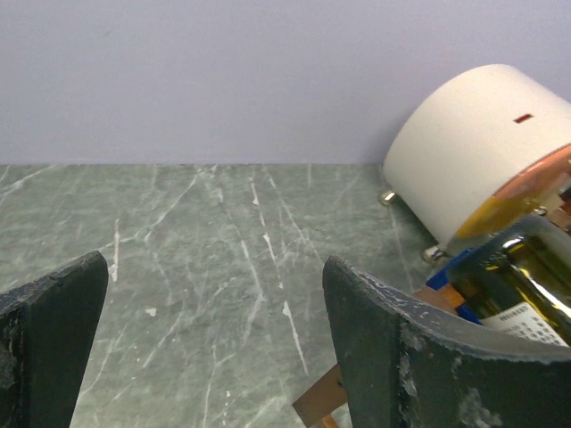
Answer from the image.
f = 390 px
Operator: With respect to the gripper, is the bottle at 528,280 located on the left or on the right?
Robot: Right.
Operator: Looking down the gripper's axis, how far ahead of the tips is the bottle at 528,280? A rough figure will do.
Robot: 3 cm.
